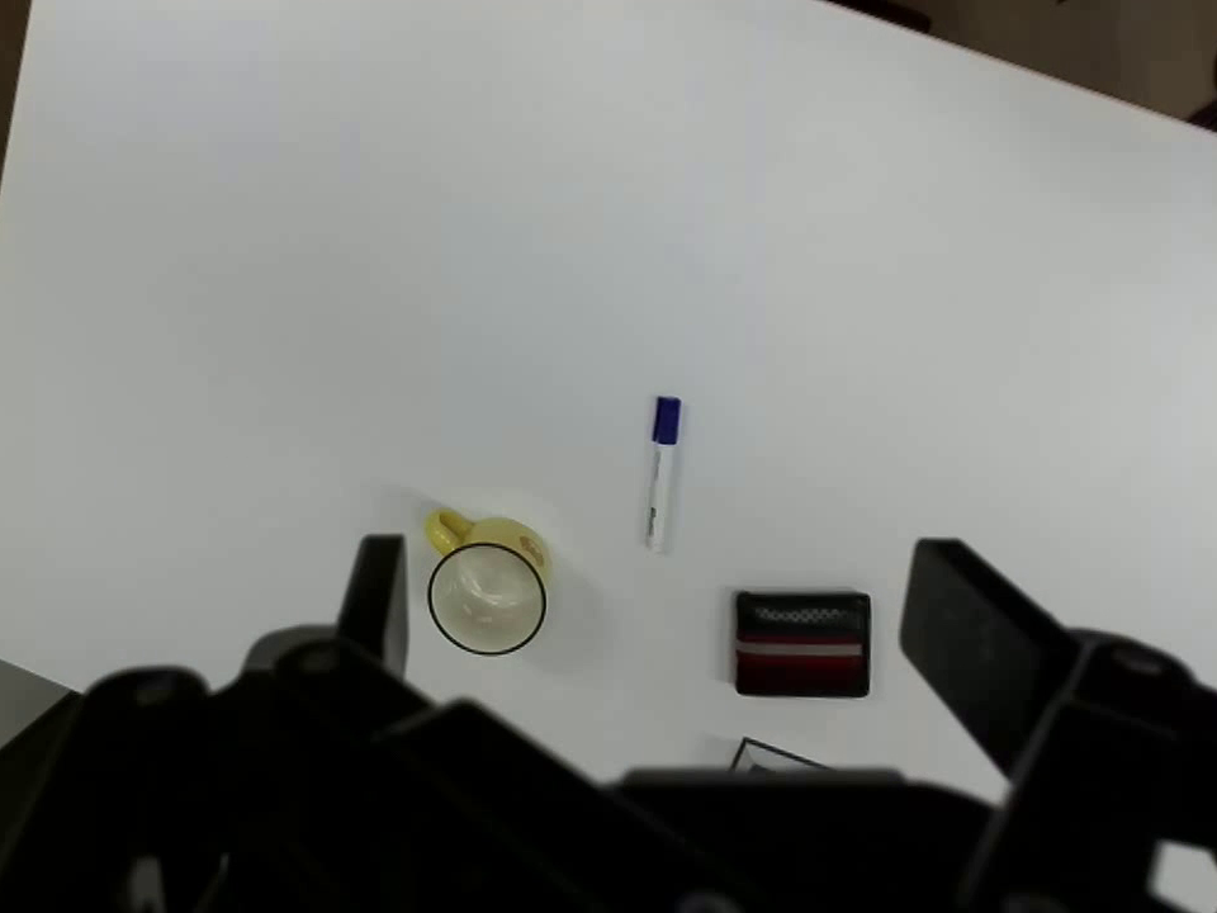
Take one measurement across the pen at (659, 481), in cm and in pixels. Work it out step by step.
True size ≈ 13.3 cm
Edges: (652, 550), (669, 397)
Size in the image = √((669 - 652)² + (550 - 397)²) = 154 px
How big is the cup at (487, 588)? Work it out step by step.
True size ≈ 11.2 cm
Edges: (487, 519), (487, 654)
Size in the image = 654 - 519 = 135 px
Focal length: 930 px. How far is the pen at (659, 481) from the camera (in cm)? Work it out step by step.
Depth = focal length × true size / size in the image = 930 × 13.3 / 154 = 80.3 cm
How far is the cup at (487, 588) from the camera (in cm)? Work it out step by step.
Depth = focal length × true size / size in the image = 930 × 11.2 / 135 = 77.2 cm
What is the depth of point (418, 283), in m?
0.78
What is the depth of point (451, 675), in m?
0.86
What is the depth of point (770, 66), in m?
0.69
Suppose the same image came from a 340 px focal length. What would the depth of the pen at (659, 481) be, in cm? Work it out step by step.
Depth = focal length × true size / size in the image = 340 × 13.3 / 154 = 29.4 cm
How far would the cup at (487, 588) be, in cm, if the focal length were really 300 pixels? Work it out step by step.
Depth = focal length × true size / size in the image = 300 × 11.2 / 135 = 24.9 cm
